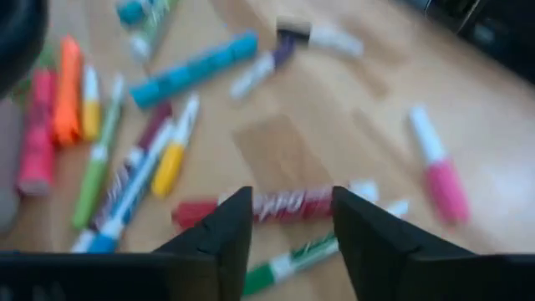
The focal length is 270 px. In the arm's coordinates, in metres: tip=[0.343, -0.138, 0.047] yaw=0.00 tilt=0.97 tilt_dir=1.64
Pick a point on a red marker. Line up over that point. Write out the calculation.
Red marker: pixel (276, 206)
Spot straight below the gripper: (297, 245)
Error right in the picture: about -0.011 m
Error up in the picture: about 0.018 m
Picture right, in the arm's axes = (cos(yaw), sin(yaw)) = (cos(0.00), sin(0.00)) = (1.000, 0.000)
Picture up, in the arm's axes = (-sin(yaw), cos(yaw)) = (0.000, 1.000)
Move = error right * picture right + error up * picture up = -0.011 * (1.000, 0.000) + 0.018 * (0.000, 1.000) = (-0.011, 0.018) m
Goal = tip + move = (0.343, -0.138) + (-0.011, 0.018) = (0.332, -0.120) m
Length of the move = sqrt((-0.011)^2 + 0.018^2) = 0.021 m
Lined up before the move (within 0.02 m)? 0.021 >= 0.02, so no
